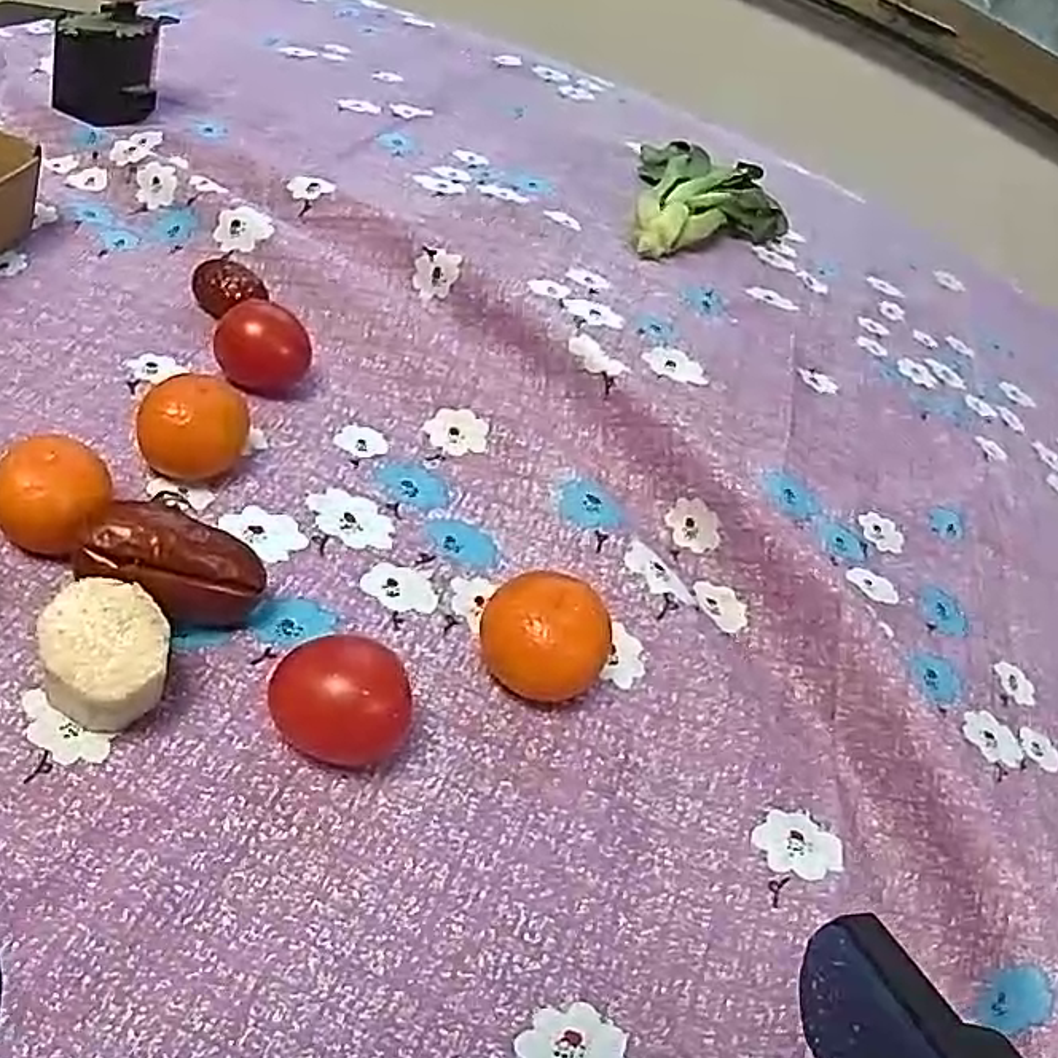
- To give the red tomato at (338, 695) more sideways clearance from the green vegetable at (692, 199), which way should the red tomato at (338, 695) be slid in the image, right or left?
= left
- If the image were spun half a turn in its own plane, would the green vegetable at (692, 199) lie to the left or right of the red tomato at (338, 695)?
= left
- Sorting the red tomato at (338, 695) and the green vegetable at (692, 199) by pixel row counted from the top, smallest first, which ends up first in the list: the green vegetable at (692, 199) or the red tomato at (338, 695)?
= the green vegetable
